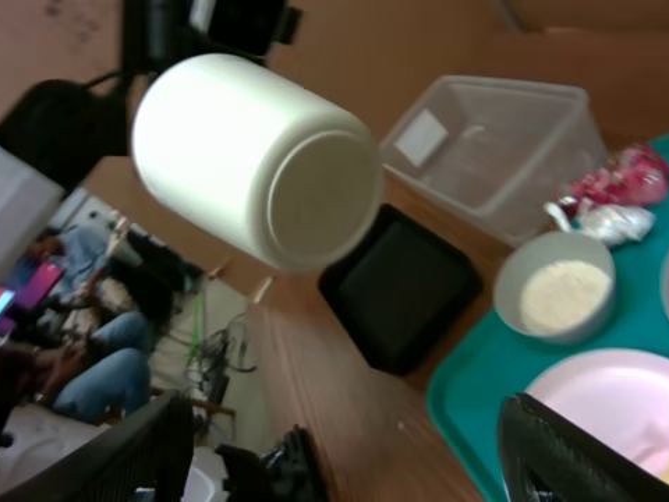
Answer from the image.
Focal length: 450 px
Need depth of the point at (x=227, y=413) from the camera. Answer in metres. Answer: approx. 2.480 metres
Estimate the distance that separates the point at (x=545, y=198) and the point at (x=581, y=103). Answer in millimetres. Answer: approx. 108 millimetres
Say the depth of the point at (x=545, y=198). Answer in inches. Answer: approx. 20.4 inches
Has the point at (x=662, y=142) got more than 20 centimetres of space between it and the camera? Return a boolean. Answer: true
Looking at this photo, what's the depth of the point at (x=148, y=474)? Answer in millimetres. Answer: approx. 77 millimetres
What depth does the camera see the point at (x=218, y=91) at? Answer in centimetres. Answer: approx. 15.1 centimetres
